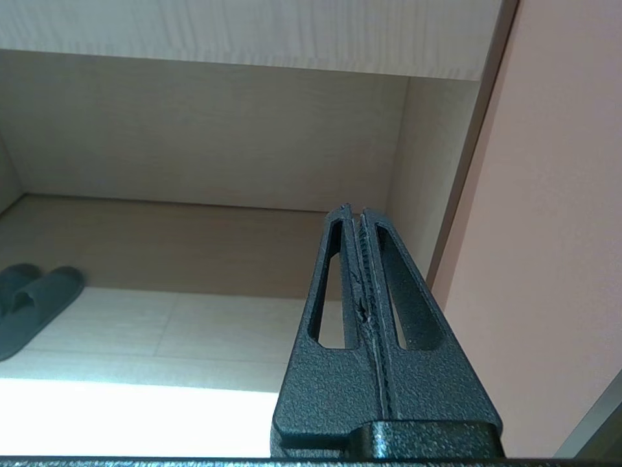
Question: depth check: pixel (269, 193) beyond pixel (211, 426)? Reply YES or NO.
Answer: YES

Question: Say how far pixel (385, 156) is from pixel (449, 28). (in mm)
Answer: 682 millimeters

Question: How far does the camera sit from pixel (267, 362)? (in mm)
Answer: 903 millimeters

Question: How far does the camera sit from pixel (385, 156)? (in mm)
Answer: 1219 millimeters

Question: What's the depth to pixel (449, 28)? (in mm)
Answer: 539 millimeters

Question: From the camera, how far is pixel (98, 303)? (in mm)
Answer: 1012 millimeters

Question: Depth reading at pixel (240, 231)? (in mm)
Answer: 1240 millimeters

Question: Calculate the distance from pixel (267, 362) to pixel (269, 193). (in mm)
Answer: 566 millimeters

